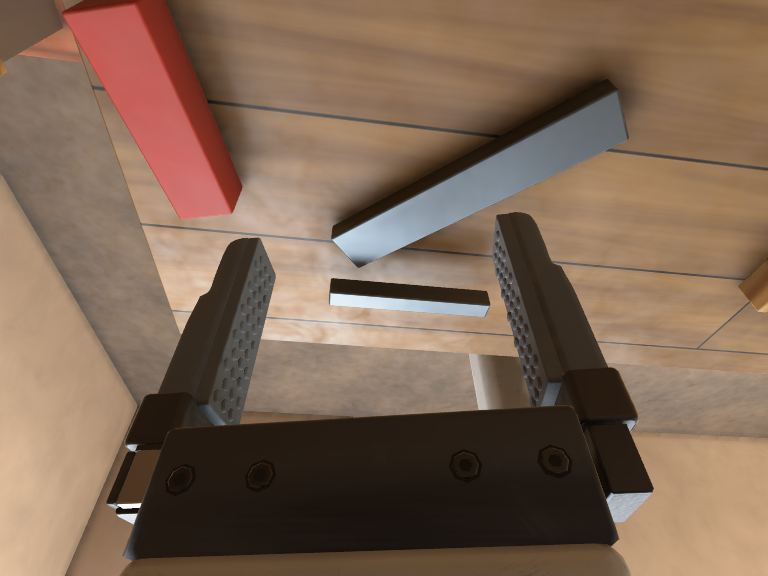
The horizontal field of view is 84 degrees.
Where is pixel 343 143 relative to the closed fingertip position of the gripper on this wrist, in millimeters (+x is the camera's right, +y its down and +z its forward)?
(-27, -90, 171)

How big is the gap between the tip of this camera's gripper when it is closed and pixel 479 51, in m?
0.193

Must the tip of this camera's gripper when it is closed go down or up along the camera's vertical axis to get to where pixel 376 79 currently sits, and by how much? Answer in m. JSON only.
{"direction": "up", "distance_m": 0.120}

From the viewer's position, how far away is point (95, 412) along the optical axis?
69.08 inches

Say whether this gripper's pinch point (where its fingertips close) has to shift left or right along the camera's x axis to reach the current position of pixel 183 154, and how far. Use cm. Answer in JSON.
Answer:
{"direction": "left", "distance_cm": 12.5}

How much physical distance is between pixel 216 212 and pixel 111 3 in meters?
0.126

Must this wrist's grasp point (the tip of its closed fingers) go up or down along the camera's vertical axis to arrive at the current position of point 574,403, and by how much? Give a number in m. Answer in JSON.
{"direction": "down", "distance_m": 0.034}

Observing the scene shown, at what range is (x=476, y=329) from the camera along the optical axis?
0.456 metres

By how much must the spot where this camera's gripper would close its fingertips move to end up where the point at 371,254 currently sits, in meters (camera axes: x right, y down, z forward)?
(-0.009, -0.015, 0.223)

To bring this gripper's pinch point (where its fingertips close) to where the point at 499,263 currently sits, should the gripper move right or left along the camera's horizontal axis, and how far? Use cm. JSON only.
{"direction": "right", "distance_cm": 3.4}

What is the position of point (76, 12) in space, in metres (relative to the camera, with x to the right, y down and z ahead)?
(-0.154, -0.138, 0.212)

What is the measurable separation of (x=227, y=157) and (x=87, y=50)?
0.095m

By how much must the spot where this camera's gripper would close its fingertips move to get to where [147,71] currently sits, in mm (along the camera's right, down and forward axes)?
(-128, -106, 102)

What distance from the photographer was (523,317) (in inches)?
3.88

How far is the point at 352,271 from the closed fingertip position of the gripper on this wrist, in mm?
263

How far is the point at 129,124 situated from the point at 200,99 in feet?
0.146

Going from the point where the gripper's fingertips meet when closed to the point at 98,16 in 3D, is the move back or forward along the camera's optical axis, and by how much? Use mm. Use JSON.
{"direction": "forward", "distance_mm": 83}

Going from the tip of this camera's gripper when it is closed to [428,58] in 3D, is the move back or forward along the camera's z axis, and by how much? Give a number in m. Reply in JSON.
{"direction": "forward", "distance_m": 0.131}

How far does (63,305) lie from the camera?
1496mm

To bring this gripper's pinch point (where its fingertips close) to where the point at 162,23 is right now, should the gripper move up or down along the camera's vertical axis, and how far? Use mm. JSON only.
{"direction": "up", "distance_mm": 132}
